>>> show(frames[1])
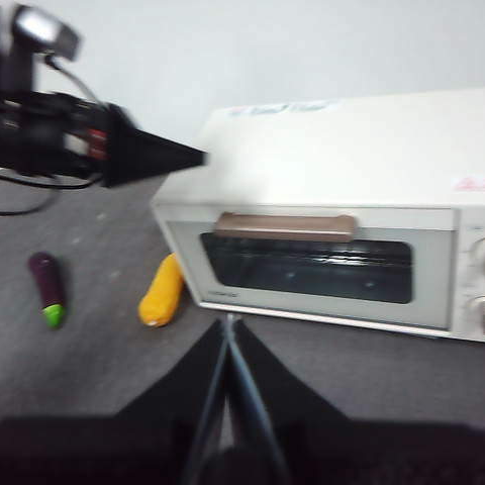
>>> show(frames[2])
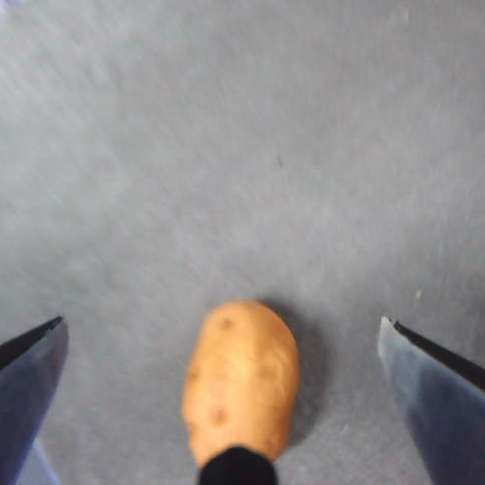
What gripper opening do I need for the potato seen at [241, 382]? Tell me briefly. Maybe 58 mm.
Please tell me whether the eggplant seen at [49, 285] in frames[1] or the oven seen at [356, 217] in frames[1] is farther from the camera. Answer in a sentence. The farther one is the eggplant.
